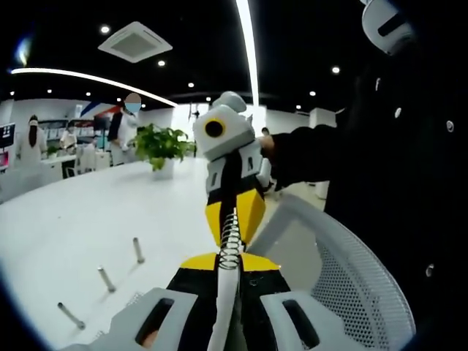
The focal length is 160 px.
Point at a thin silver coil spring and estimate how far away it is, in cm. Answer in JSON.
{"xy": [231, 243], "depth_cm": 12.1}
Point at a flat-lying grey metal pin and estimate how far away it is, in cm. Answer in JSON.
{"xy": [140, 259], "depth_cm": 23.9}
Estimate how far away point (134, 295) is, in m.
0.16
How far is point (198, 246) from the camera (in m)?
0.33
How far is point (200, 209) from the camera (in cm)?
53.1
